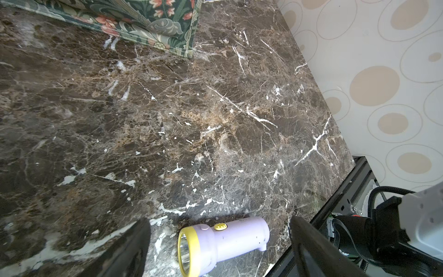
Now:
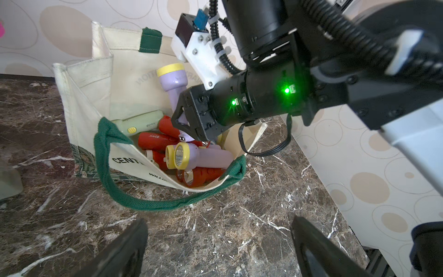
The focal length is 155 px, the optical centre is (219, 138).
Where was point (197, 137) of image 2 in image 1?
out of view
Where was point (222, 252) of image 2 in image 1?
[176, 133]
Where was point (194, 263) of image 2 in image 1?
[124, 141]
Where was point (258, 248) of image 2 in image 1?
[231, 137]
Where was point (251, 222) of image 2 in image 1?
[223, 107]
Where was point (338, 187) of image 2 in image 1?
[334, 94]
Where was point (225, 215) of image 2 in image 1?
[182, 91]
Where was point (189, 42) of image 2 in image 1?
out of view
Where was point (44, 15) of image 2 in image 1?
out of view
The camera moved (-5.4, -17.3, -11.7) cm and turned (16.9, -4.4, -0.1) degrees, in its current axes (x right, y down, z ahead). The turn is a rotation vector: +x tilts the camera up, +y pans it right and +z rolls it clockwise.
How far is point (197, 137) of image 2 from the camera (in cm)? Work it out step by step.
Match in image 1: out of view, so can't triangulate
Depth by eye ≈ 21.4 cm
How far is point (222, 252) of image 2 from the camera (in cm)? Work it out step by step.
Match in image 1: (176, 133)
Lens distortion: small, but non-square pixels can throw off triangulation
Depth by eye ≈ 34.0 cm
